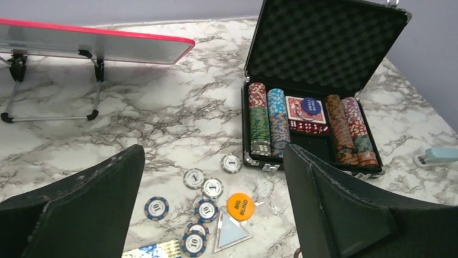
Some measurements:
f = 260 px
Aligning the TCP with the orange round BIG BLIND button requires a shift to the right.
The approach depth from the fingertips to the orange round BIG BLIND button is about 4 inches.
